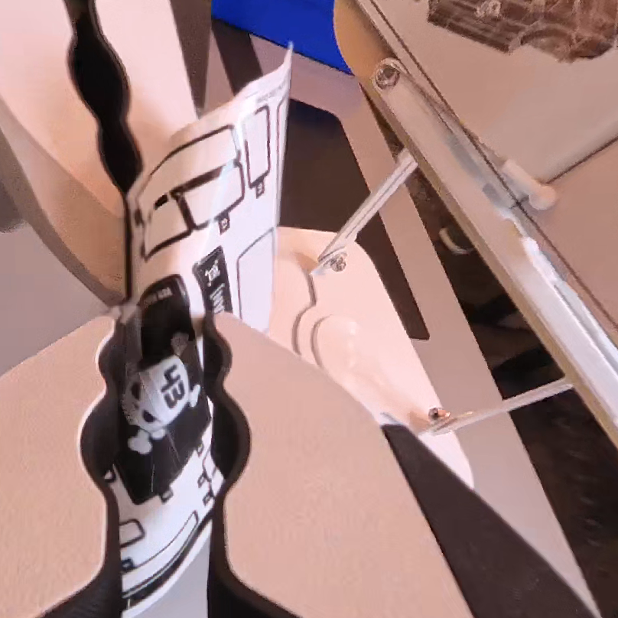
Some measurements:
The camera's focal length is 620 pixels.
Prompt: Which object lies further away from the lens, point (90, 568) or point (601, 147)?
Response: Point (601, 147)

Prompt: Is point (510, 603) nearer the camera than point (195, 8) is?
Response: Yes

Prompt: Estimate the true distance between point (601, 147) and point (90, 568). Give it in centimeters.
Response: Roughly 28.7 cm

